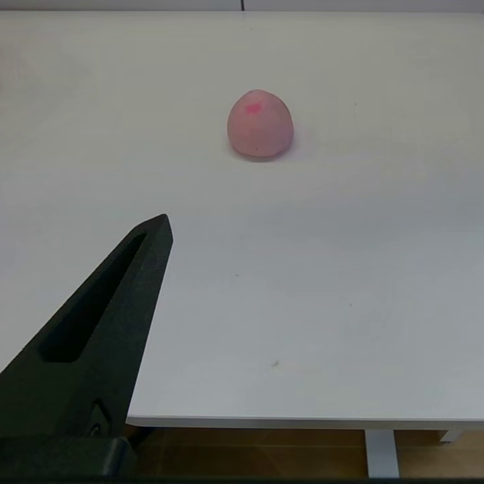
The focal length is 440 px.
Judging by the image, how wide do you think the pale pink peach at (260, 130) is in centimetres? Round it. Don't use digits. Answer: Six centimetres
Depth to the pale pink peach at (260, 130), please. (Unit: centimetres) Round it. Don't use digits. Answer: Thirty-eight centimetres
